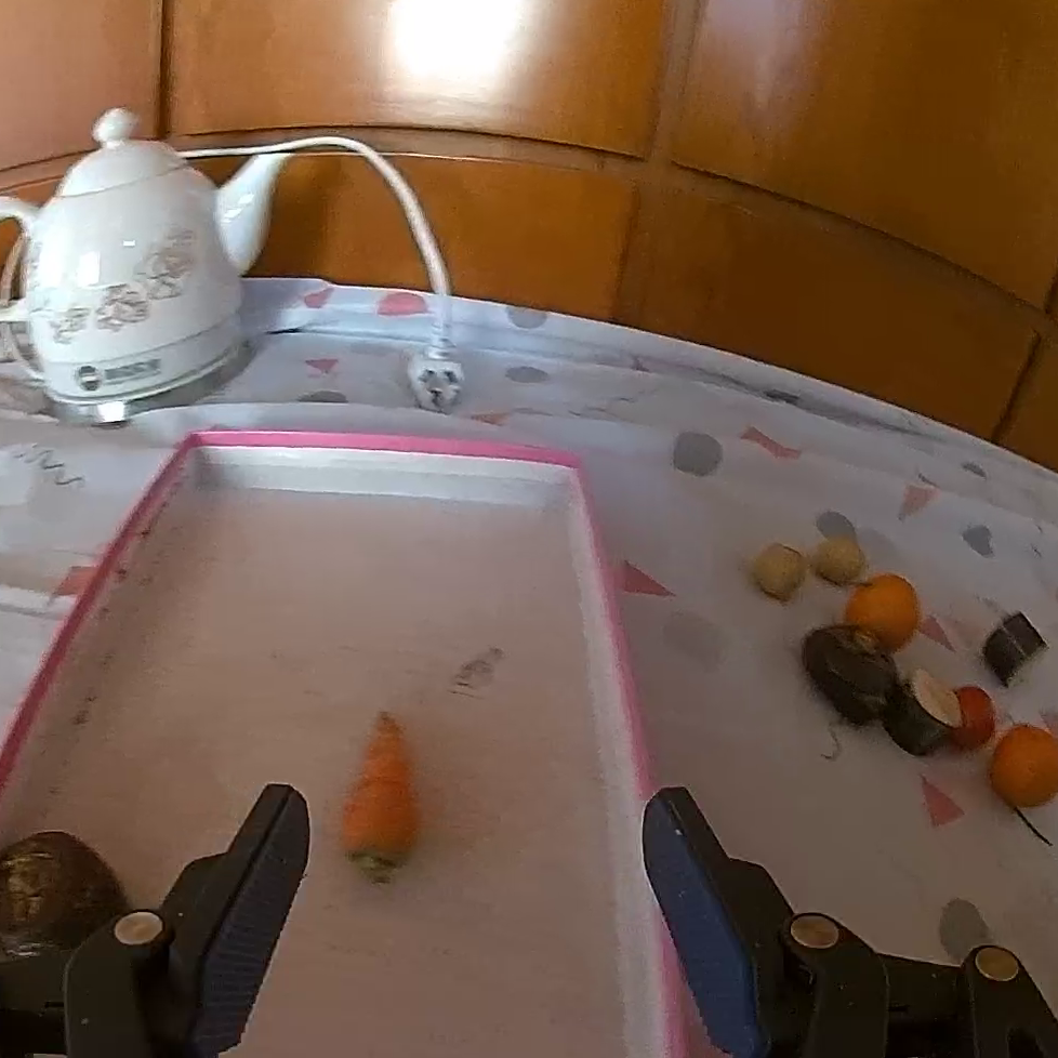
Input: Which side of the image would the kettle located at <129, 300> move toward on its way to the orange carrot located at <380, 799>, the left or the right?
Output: right
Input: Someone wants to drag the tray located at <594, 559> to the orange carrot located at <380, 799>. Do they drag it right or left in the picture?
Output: left
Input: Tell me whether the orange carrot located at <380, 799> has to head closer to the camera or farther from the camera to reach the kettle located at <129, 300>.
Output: farther
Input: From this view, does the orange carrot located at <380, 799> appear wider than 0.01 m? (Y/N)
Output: Y.
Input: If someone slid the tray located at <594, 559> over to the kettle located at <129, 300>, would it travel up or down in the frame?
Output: up
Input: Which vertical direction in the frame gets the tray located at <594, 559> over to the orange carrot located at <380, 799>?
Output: down
